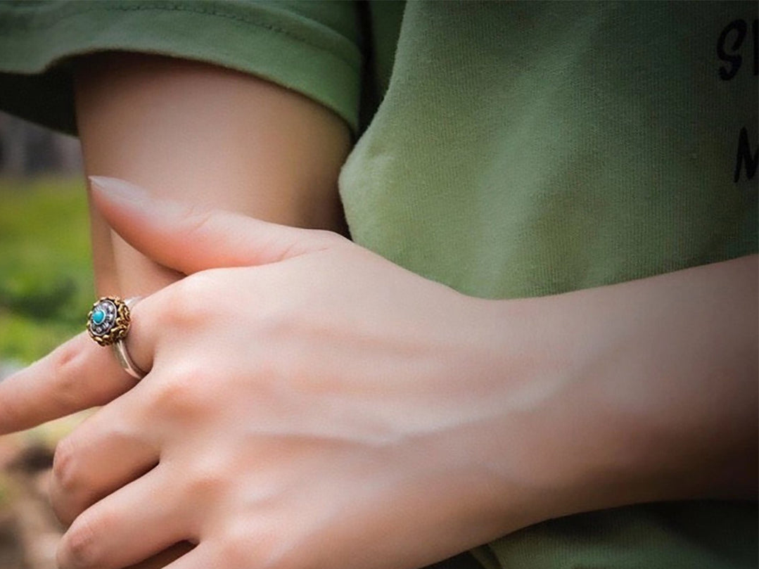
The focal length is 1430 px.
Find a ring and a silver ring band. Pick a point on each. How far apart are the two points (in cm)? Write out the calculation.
Ring: at (114, 328), depth ≈ 38.4 cm
Silver ring band: at (123, 349), depth ≈ 38.7 cm
Difference in the image plane ≈ 0.6 cm
Depth difference = 38.7 - 38.4 = 0.3 cm
Total distance = sqrt(difference in the image plane^2 + depth difference^2) = sqrt(0.6^2 + 0.3^2) = 0.7 cm
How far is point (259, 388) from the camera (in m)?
0.36
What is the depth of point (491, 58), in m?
0.39
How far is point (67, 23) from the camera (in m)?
0.41
